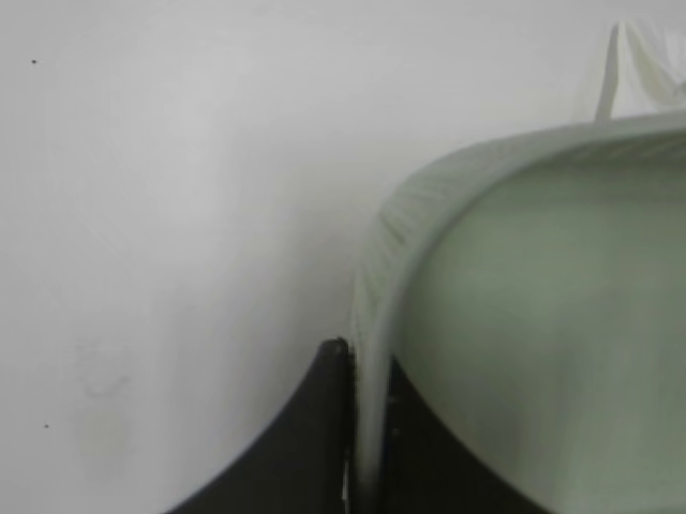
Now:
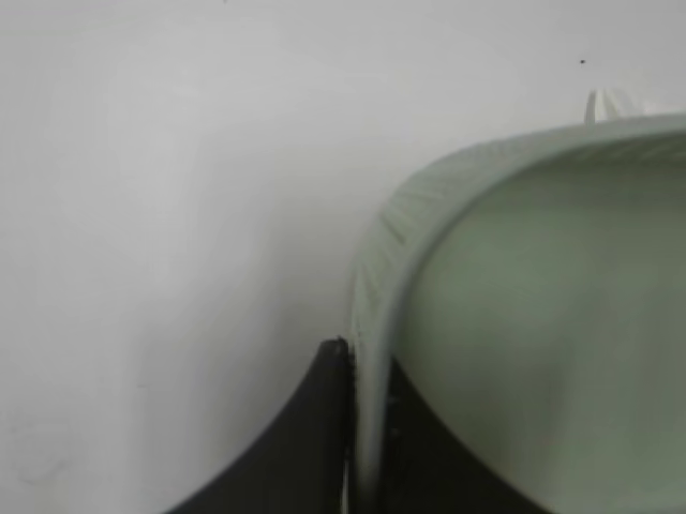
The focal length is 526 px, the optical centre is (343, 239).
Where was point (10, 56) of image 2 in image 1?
[65, 0]
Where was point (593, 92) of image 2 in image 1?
[615, 26]
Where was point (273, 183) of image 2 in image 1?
[309, 118]
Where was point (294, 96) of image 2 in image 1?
[327, 33]
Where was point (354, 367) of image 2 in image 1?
on the gripper
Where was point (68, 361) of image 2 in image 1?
[127, 285]
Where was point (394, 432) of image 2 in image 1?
on the gripper
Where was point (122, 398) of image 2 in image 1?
[177, 319]
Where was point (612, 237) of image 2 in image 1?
[634, 157]
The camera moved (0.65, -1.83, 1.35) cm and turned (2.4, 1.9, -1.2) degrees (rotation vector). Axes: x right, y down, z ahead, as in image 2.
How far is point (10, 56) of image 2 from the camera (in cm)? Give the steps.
Match in image 1: (65, 0)
Lens distortion: small
With the camera's turn undone = (65, 0) rotated by (-2.4, -1.9, 1.2) degrees = (53, 16)
Shift in x = 53 − 10 = 43 px
Pixels from centre = 53 − 343 = -290 px
Depth = (focal length × move right − pixels from centre × move ahead) ÷ shift = (526 × 0.65 − (-290) × 1.35) ÷ 43 = (341.9 − (-391.5)) ÷ 43 = 733.4 ÷ 43 = 17.1 cm
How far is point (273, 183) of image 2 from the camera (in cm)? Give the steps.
Match in image 1: (309, 118)
Lens distortion: small
With the camera's turn undone = (309, 118) rotated by (-2.4, -1.9, 1.2) degrees = (294, 140)
Shift in y = 140 − 183 = -43 px
Pixels from centre = 140 − 239 = -99 px
Depth = (focal length × move down − pixels from centre × move ahead) ÷ shift = (526 × (-1.83) − (-99) × 1.35) ÷ (-43) = (-962.58 − (-133.65)) ÷ (-43) = -828.93 ÷ (-43) = 19.3 cm
